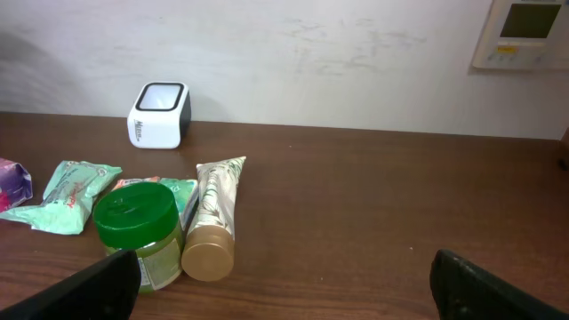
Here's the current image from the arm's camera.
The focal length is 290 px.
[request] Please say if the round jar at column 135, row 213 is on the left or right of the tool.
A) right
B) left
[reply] B)
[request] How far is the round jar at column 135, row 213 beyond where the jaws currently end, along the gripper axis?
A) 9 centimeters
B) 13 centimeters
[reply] B)
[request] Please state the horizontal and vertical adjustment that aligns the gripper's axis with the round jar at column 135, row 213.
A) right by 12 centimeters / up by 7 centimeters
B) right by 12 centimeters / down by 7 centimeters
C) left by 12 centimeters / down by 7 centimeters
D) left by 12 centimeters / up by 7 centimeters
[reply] C)
